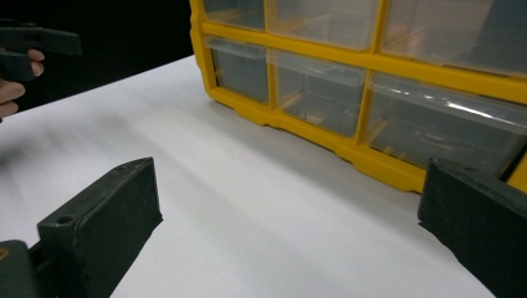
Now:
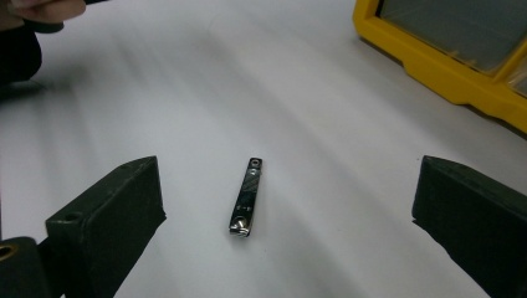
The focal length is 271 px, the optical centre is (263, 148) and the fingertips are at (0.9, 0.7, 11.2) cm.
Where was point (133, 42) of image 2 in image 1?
[57, 128]
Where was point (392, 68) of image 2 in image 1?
[231, 114]
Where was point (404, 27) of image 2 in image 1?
[232, 90]
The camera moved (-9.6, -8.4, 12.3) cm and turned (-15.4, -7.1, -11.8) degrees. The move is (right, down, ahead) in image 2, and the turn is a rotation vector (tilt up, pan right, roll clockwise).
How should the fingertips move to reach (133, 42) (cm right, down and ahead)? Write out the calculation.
Same point in image 1: (57, 128)
Lens distortion: small
Without the rotation = (57, 128) rotated by (15.4, 7.1, 11.8) degrees = (108, 17)
Shift in x = 108 - 133 = -25 px
Pixels from centre = 108 - 263 = -155 px
Depth = (focal length * move right - pixels from centre * move ahead) / shift = (271 * (-9.6) - (-155) * 12.3) / (-25) = (-2601.6 - (-1906.5)) / (-25) = -695.1 / (-25) = 27.8 cm
Right of the camera = (x - centre x) * depth / focal length = (133 - 263) * 27.8 / 271 = -13.3 cm
Down from the camera = (y - centre y) * depth / focal length = (42 - 148) * 27.8 / 271 = -10.9 cm
Offset = (right, down, depth) - fingertips = (-13.3, -10.9, 27.8) - (0.9, 0.7, 11.2) = (-14.2, -11.6, 16.6) cm
Between the fingers? no
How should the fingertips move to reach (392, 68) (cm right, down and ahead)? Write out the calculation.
Same point in image 1: (231, 114)
Lens distortion: small
Without the rotation = (231, 114) rotated by (15.4, 7.1, 11.8) degrees = (280, 33)
Shift in x = 280 - 392 = -112 px
Pixels from centre = 280 - 263 = 17 px
Depth = (focal length * move right - pixels from centre * move ahead) / shift = (271 * (-9.6) - 17 * 12.3) / (-112) = (-2601.6 - 209.1) / (-112) = -2810.7 / (-112) = 25.1 cm
Right of the camera = (x - centre x) * depth / focal length = (392 - 263) * 25.1 / 271 = 11.9 cm
Down from the camera = (y - centre y) * depth / focal length = (68 - 148) * 25.1 / 271 = -7.4 cm
Offset = (right, down, depth) - fingertips = (11.9, -7.4, 25.1) - (0.9, 0.7, 11.2) = (11.0, -8.1, 13.9) cm
Between the fingers? no
